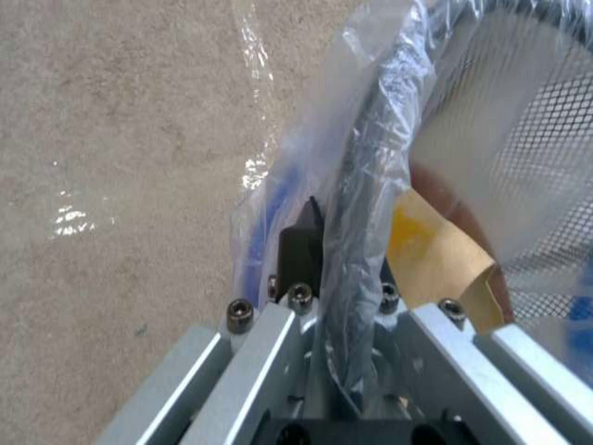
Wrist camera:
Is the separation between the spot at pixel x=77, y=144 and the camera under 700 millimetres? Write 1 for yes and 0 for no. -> 1
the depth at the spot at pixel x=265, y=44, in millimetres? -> 519 millimetres
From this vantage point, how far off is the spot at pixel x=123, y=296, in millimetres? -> 363 millimetres
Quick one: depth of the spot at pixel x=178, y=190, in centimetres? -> 41.3 centimetres
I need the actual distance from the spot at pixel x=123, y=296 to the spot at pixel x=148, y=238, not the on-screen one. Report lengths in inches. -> 2.4 inches
